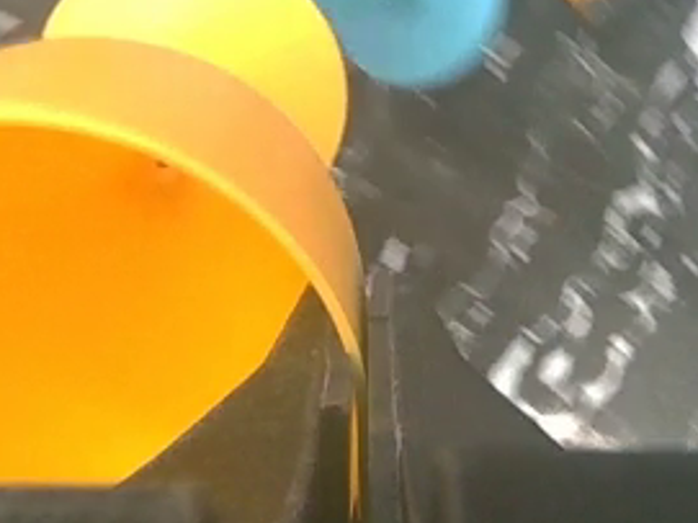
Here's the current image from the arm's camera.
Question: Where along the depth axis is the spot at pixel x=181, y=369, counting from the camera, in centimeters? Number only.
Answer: 18.5

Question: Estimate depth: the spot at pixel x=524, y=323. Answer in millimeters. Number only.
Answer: 445

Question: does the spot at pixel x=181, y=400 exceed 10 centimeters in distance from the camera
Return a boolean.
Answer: true

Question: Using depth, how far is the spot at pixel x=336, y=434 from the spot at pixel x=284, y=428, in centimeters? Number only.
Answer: 0.4

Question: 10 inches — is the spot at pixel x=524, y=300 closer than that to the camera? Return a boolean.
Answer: false

